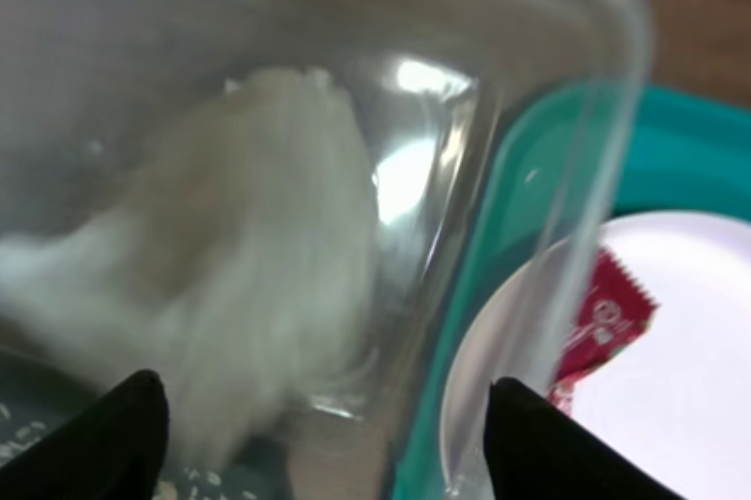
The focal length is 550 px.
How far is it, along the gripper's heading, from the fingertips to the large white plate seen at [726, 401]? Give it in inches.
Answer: 4.5
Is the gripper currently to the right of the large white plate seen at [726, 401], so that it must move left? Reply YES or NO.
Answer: NO
